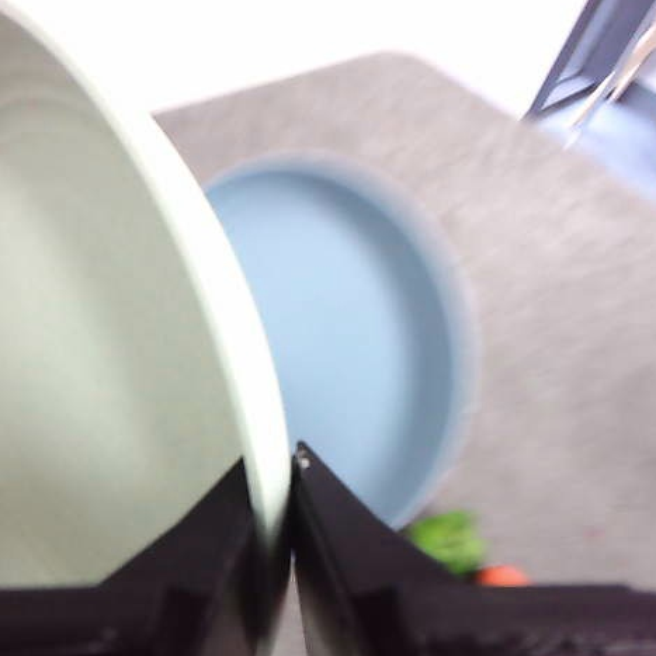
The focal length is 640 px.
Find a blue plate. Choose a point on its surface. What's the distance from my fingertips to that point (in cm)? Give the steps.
Where the fingertips would meet: pixel (278, 463), depth ~ 13.3 cm
Blue plate: pixel (368, 378), depth ~ 31.8 cm
Ahead = object depth - fingertip depth = 31.8 - 13.3 = 18.5 cm
Right of the fingertips ~ 4.5 cm
Down from the fingertips ~ -0.5 cm
Total distance = sqrt(ahead**2 + right**2 + down**2) = sqrt(18.5**2 + 4.5**2 + (-0.5)**2) = 19.0 cm
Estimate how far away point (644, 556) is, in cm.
41.3
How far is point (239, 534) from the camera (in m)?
0.09
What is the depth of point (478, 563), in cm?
38.1
